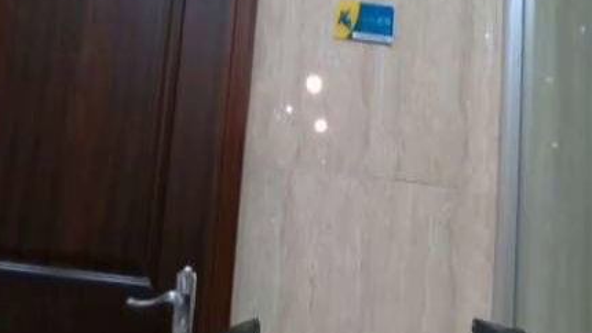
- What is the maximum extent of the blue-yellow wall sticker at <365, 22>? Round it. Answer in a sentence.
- The physical length of the blue-yellow wall sticker at <365, 22> comes to roughly 12 centimeters.
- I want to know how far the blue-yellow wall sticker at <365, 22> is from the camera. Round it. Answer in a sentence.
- Relative to the camera, the blue-yellow wall sticker at <365, 22> sits at a depth of 90 centimeters.
